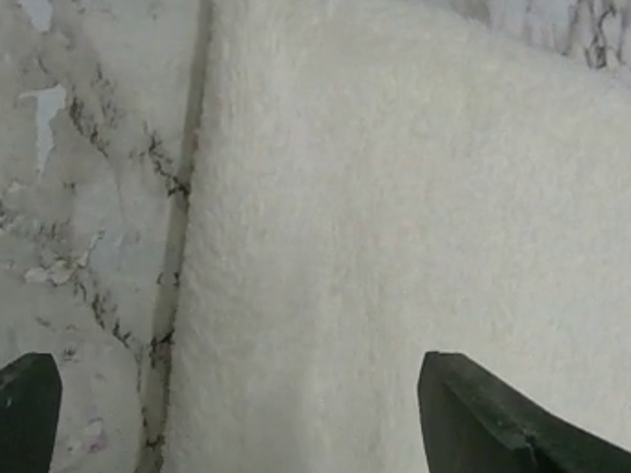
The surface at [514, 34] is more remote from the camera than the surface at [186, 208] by 6.8 cm.
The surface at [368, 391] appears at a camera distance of 19.0 cm.
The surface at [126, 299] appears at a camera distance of 16.9 cm.
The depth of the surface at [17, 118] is 15.8 cm.
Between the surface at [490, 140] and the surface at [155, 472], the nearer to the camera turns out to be the surface at [155, 472].
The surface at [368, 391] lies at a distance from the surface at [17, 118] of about 9.9 cm.
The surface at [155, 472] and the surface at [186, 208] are 5.8 cm apart.
